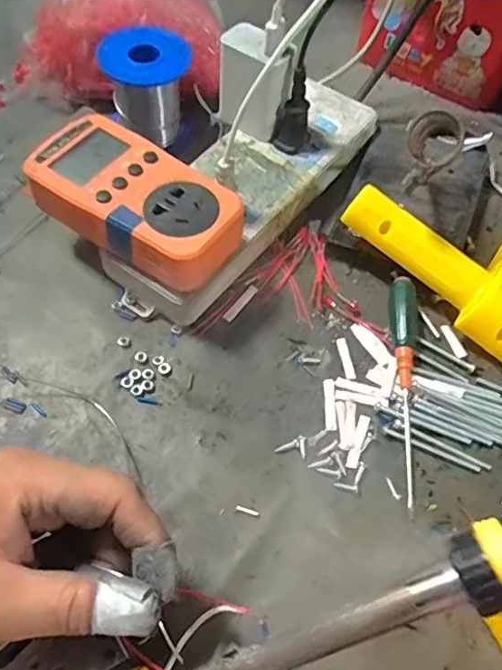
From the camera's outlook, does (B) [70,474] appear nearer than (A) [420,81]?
Yes

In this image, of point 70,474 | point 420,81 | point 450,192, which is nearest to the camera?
point 70,474

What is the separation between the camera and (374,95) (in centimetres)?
48.8

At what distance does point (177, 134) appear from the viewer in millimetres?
444

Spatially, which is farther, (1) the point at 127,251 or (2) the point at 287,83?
(2) the point at 287,83

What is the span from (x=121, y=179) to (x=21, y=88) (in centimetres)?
21.6

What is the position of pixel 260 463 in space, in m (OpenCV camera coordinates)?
(0.005, 0.072, 0.299)

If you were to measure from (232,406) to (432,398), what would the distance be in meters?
0.119

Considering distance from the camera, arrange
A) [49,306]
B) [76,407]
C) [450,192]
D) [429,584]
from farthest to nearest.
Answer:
[450,192] > [49,306] > [76,407] > [429,584]

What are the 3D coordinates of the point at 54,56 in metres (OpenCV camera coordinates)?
(-0.157, -0.221, 0.443)

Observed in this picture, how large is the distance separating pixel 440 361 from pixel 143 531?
0.752ft

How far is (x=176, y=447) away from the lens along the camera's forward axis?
300mm

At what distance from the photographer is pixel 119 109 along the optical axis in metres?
0.422

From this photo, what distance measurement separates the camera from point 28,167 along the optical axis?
1.051 ft

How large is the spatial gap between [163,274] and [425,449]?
0.179 m

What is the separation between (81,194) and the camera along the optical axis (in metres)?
0.311

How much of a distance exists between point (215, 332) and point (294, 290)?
6.3cm

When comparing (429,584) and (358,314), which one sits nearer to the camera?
(429,584)

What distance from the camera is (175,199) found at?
31.2 cm

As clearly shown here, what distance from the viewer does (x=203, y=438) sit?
30.3cm

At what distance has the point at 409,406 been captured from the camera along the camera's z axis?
31.9 cm

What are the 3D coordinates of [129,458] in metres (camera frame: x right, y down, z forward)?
(-0.067, 0.069, 0.292)

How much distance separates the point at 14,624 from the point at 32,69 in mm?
449
